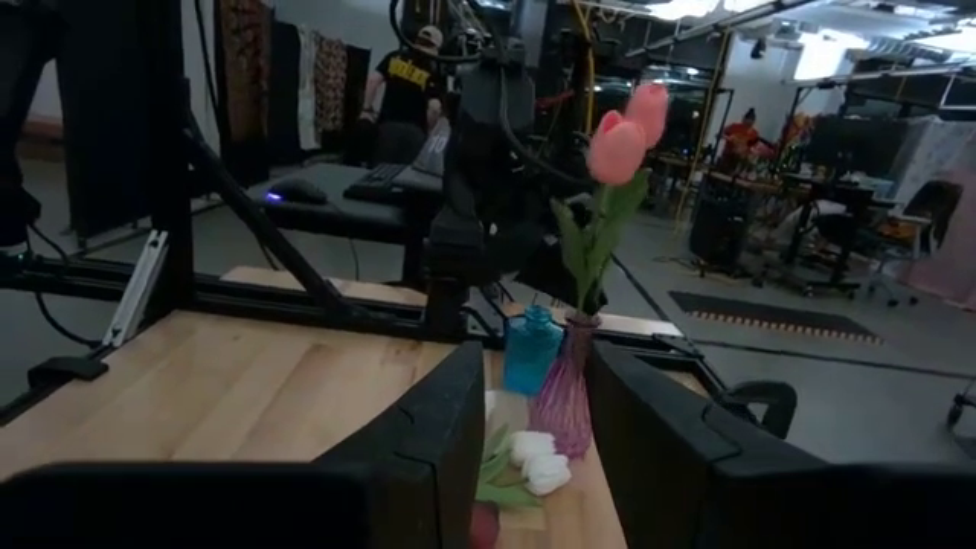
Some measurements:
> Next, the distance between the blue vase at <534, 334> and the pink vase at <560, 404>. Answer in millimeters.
104
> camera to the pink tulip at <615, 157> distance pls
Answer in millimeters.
382
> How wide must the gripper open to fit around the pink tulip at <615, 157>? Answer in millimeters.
43
